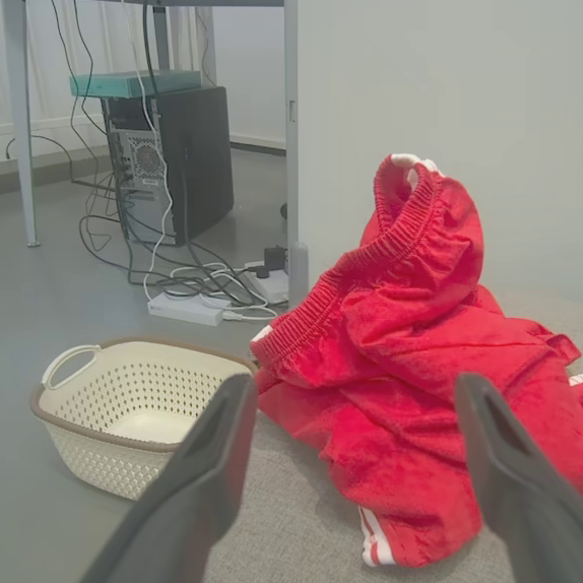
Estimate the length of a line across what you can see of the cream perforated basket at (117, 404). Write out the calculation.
Physical size ≈ 25.8 cm
Edge pixels: (65, 462), (174, 343)
Apparent size = √((174 − 65)² + (462 − 343)²) = 161 px
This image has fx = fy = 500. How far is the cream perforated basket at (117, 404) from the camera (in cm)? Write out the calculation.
Distance from the camera = focal length × physical size / apparent size = 500 × 25.8 / 161 = 80.1 cm
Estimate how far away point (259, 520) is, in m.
0.26
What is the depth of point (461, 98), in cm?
77.2
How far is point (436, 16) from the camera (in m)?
0.74
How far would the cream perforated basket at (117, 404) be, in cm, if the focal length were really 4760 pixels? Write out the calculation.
Distance from the camera = focal length × physical size / apparent size = 4760 × 25.8 / 161 = 762.8 cm
